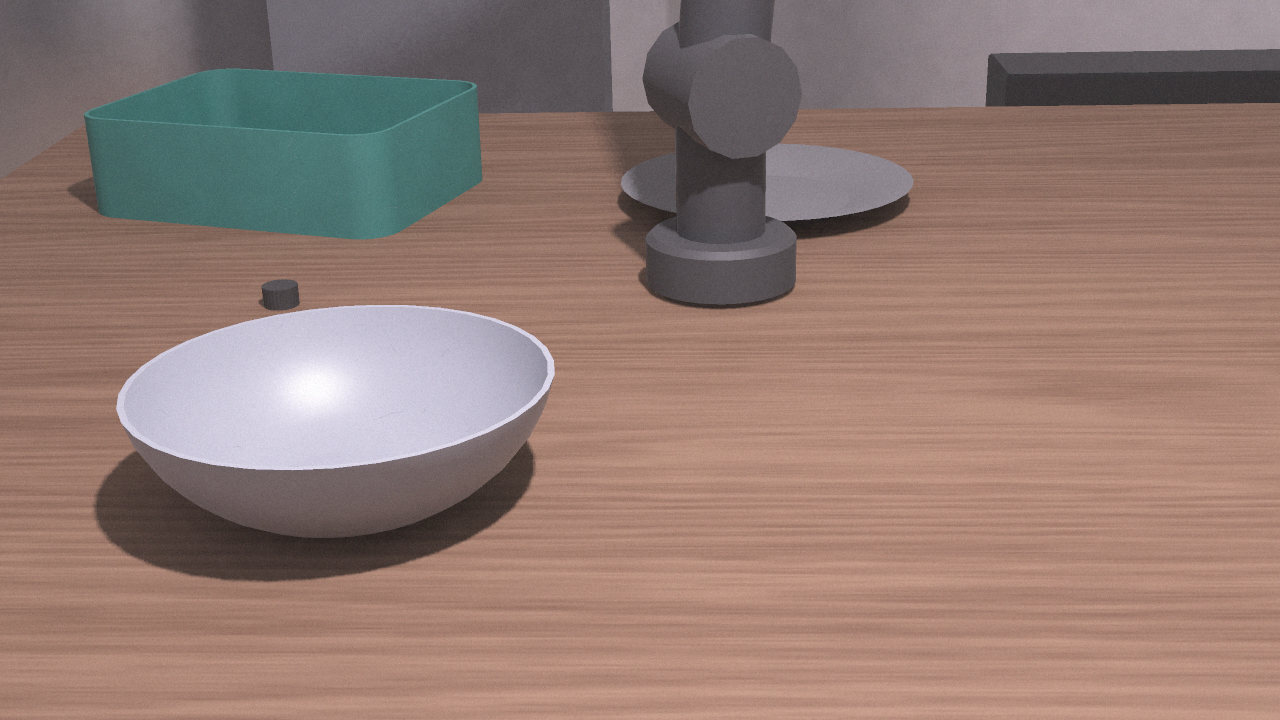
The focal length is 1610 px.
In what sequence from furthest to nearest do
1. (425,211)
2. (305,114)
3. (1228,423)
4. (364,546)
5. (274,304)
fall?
1. (305,114)
2. (425,211)
3. (274,304)
4. (1228,423)
5. (364,546)

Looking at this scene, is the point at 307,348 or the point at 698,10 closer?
the point at 307,348

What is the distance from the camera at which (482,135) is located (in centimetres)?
137.0

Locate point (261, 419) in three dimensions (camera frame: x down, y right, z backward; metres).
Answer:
(0.029, -0.181, -0.773)

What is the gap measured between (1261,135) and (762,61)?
0.590 m

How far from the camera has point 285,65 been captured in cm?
238.9

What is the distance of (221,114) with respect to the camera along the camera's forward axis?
1.303 meters

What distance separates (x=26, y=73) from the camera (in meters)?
3.843

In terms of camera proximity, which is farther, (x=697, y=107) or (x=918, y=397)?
(x=697, y=107)

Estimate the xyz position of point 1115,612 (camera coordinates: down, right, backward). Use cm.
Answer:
(9.8, 18.4, -62.3)

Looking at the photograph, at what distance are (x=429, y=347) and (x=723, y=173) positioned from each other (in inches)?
9.21

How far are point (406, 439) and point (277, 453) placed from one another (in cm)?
6.1

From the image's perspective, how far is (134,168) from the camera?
1.141m

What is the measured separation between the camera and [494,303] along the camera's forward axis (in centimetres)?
97.2

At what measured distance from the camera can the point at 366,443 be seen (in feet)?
2.541

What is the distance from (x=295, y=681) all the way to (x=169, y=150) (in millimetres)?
629

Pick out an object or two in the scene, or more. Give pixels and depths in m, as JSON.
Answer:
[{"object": "bowl", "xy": [338, 415], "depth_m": 0.787}, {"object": "cap", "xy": [280, 294], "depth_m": 0.965}]

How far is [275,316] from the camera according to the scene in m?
0.791
